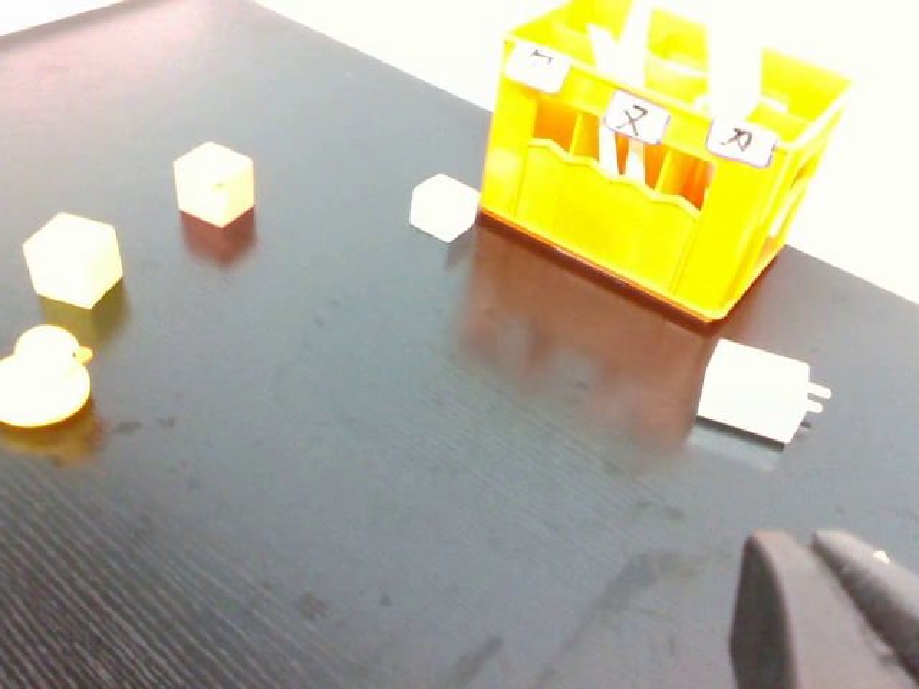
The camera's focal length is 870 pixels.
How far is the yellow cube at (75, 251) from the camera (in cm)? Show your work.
Real span ≈ 5.0 cm
Edges: (61, 300), (85, 219)
Apparent span = √((85 - 61)² + (300 - 219)²) = 84 px
Distance from the camera = focal length · real span / apparent span = 870 · 5.0 / 84 = 51.8 cm
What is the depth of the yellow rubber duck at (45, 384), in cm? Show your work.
Real span ≈ 4.9 cm
Edges: (45, 326), (45, 425)
Apparent span = 425 - 326 = 99 px
Distance from the camera = focal length · real span / apparent span = 870 · 4.9 / 99 = 43.1 cm
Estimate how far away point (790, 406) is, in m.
0.49
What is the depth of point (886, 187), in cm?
62.6
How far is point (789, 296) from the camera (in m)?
0.61
